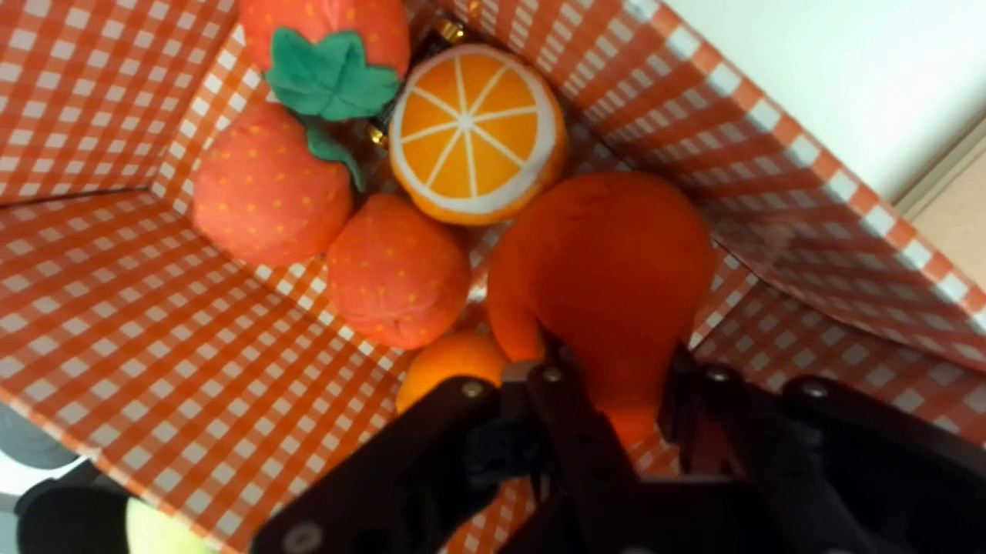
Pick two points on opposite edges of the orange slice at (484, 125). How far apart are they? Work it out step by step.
Real size ≈ 5.3 cm
Opposite edges: (404, 187), (542, 81)
Size in the image = √((542 - 404)² + (187 - 81)²) = 174 px
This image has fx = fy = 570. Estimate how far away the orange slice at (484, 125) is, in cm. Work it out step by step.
Distance = focal length · real size / size in the image = 570 · 5.3 / 174 = 17.4 cm
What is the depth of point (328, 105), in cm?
17.2
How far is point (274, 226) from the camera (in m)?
0.173
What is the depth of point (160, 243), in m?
0.219
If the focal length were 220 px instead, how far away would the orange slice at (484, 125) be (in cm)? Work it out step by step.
Distance = focal length · real size / size in the image = 220 · 5.3 / 174 = 6.7 cm
